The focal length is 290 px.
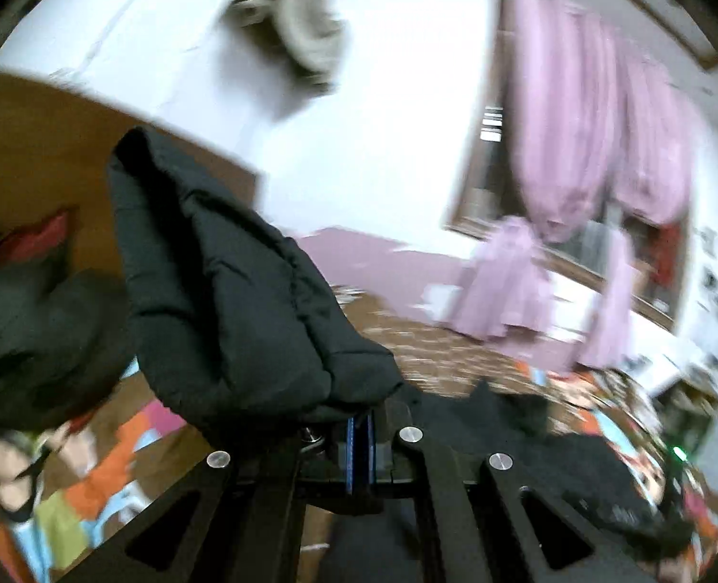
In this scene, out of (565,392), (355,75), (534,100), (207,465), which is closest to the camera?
(207,465)

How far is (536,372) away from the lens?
2.368 ft

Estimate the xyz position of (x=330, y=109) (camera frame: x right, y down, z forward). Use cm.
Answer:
(-13.8, -91.0, 124.9)

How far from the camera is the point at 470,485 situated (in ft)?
0.205

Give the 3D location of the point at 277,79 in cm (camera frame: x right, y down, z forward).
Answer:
(-35.1, -92.9, 99.0)

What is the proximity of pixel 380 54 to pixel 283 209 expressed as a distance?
100.1 cm

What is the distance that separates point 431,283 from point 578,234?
2.891 feet

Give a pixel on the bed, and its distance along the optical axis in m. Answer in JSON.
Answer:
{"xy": [431, 357], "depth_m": 0.641}

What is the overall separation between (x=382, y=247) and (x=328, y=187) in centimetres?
38.2

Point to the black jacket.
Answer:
(240, 304)

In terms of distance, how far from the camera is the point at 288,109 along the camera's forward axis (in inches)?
46.79

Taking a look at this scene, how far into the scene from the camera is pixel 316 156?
129.2 centimetres

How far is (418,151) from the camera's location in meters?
1.228

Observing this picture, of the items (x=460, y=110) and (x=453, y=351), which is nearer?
(x=453, y=351)

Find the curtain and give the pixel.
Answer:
(588, 137)

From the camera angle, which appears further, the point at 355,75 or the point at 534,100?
the point at 355,75

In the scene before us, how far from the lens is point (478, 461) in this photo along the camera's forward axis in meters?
0.071

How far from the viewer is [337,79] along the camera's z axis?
122.0cm

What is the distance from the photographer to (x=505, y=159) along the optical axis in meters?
1.168

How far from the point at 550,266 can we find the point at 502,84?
3.186 ft
